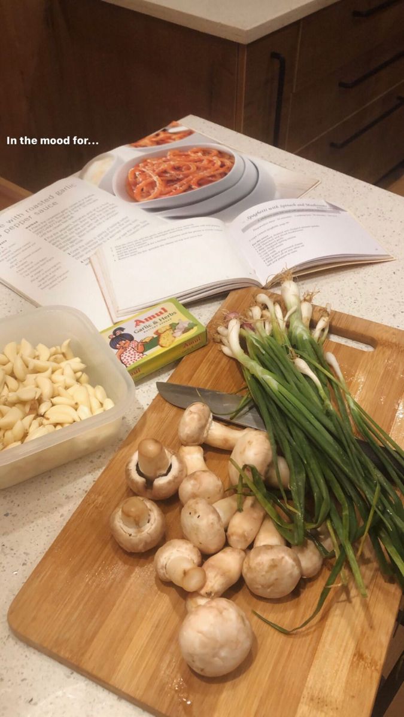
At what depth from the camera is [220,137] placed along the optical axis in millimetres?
1469

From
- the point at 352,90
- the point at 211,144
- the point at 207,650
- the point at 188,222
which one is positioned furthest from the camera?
the point at 352,90

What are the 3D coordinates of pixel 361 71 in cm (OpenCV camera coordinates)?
(60, -108, 206)

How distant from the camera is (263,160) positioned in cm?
133

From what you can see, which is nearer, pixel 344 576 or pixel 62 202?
pixel 344 576

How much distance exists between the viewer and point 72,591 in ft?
2.09

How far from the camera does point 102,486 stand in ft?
2.40

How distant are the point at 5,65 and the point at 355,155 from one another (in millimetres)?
1427

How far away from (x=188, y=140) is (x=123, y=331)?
0.69m

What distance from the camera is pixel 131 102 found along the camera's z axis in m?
1.94

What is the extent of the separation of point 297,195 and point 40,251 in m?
0.58

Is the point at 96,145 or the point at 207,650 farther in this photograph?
the point at 96,145

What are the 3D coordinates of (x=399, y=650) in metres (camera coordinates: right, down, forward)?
(0.35, 0.52, 0.98)

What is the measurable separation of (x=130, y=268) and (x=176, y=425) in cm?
36

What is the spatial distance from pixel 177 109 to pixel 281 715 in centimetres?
177

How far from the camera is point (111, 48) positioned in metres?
1.86

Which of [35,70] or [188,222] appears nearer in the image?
[188,222]

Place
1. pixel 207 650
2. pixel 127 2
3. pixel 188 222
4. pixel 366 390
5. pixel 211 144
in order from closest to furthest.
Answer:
pixel 207 650 < pixel 366 390 < pixel 188 222 < pixel 211 144 < pixel 127 2

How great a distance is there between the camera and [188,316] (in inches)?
35.9

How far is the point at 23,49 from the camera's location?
203cm

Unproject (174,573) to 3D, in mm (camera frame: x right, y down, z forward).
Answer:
(-30, 236, 605)

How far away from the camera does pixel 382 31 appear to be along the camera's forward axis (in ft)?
6.75

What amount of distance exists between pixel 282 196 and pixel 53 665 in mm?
994
